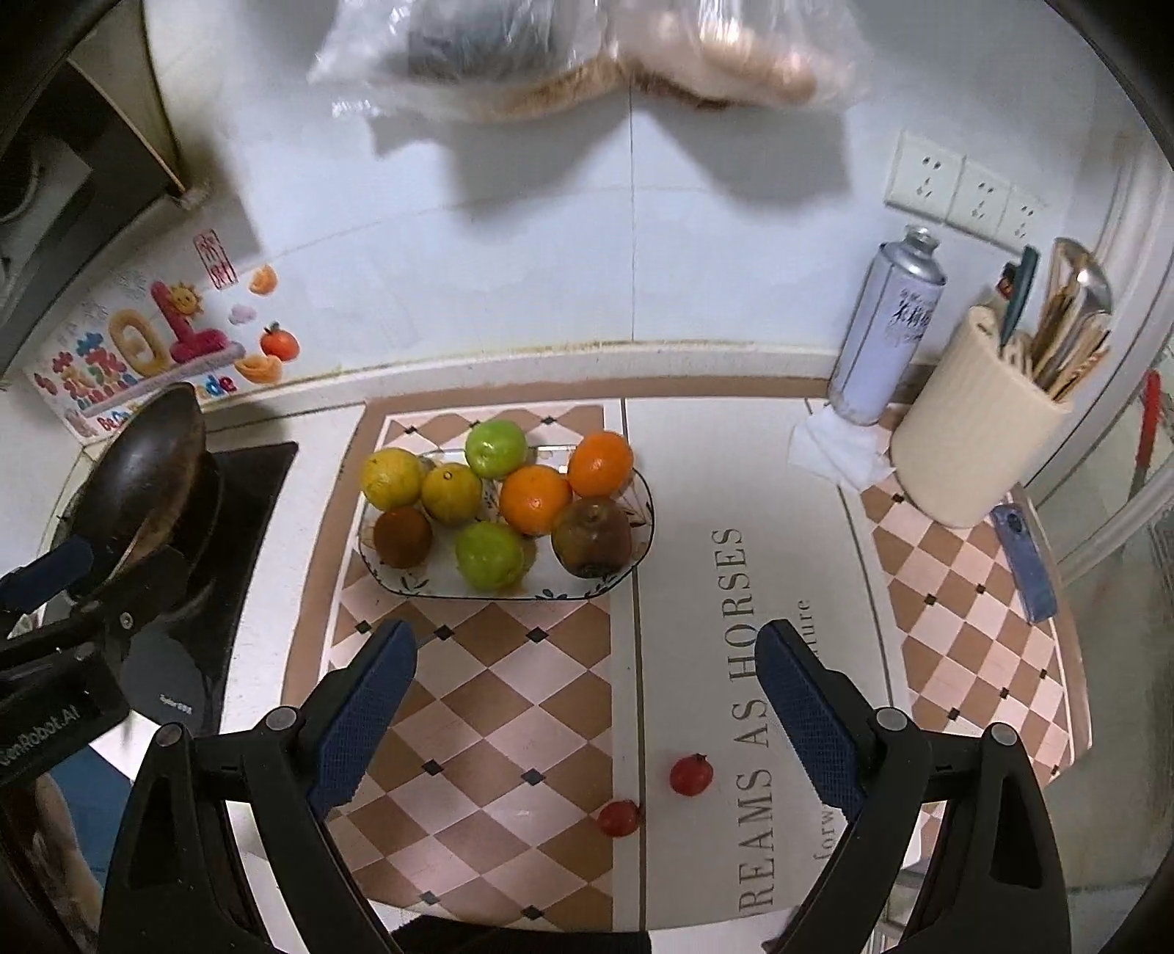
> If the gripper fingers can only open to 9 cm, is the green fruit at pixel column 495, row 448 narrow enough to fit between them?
yes
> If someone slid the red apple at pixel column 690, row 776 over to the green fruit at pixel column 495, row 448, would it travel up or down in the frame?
up
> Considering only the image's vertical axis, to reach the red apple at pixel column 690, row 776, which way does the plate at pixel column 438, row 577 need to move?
down
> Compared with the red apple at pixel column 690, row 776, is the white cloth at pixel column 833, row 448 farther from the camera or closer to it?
farther
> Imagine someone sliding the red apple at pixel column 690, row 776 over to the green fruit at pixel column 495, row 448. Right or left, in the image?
left
